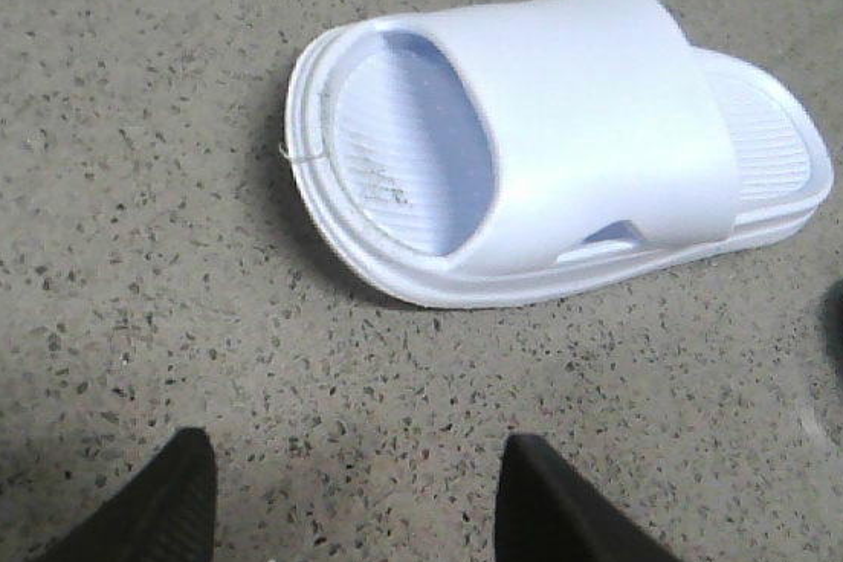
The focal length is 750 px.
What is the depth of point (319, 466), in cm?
18.9
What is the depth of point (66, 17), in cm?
20.9
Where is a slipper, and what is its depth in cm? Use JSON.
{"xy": [510, 155], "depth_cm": 19.5}
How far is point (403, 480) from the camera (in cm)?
19.8
